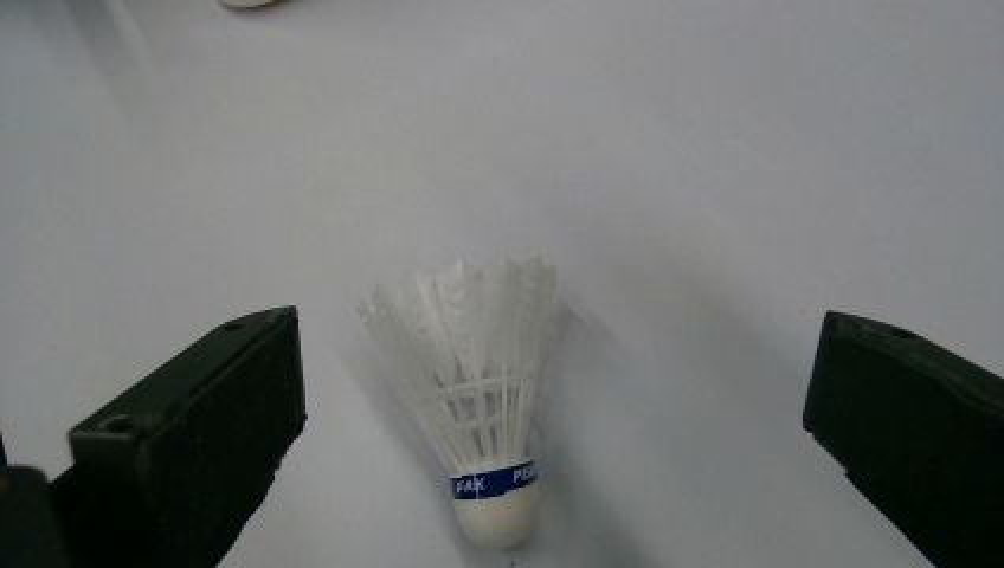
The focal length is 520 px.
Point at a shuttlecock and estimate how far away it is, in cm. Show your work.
Pixel: (481, 410)
Edges: (459, 263), (459, 526)
Span in pixels = 526 − 263 = 263 px
True span ≈ 7.4 cm
Depth = focal length × true span / span in pixels = 520 × 7.4 / 263 = 14.6 cm
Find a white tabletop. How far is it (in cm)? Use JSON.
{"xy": [713, 178], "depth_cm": 21.7}
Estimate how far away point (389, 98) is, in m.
0.26
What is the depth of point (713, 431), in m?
0.17
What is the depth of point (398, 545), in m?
0.16
